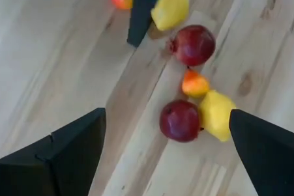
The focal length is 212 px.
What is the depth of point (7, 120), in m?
0.231
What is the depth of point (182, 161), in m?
0.267
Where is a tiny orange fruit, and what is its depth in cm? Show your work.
Pixel: (194, 83)
Edges: (183, 79), (207, 91)
Apparent size = √((207 − 183)² + (91 − 79)²) = 27 px
Actual size ≈ 3.1 cm
Depth = focal length × actual size / apparent size = 212 × 3.1 / 27 = 24.3 cm
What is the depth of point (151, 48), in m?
0.262
